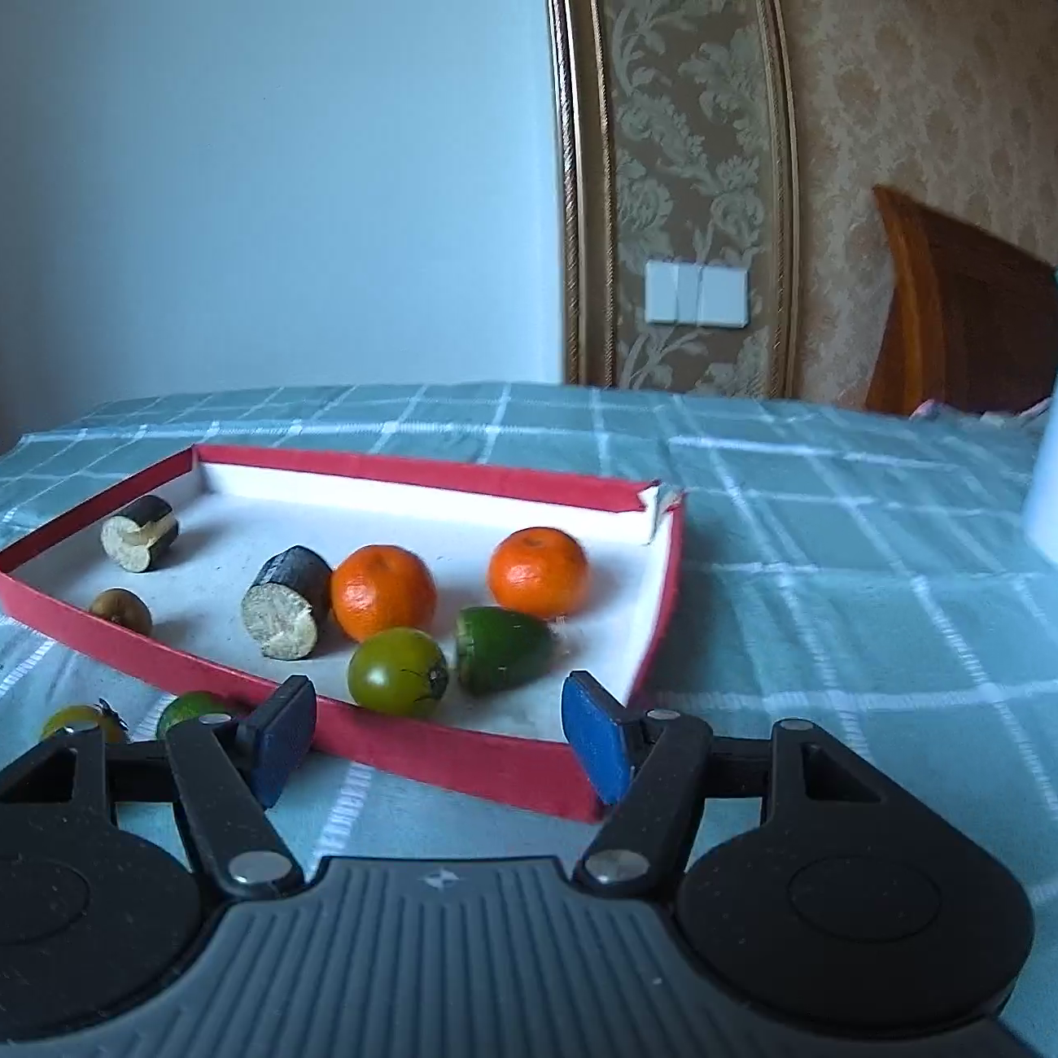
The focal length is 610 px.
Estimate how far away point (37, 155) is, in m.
0.688
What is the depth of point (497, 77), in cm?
70.9
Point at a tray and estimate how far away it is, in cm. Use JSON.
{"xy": [446, 745], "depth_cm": 16.9}
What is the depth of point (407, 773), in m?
0.186
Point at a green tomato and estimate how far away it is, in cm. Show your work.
Location: (400, 671)
Edge pixels: (347, 672), (448, 672)
Apparent span = 448 − 347 = 101 px
Physical span ≈ 3.5 cm
Distance from the camera = focal length × physical span / apparent span = 610 × 3.5 / 101 = 21.1 cm
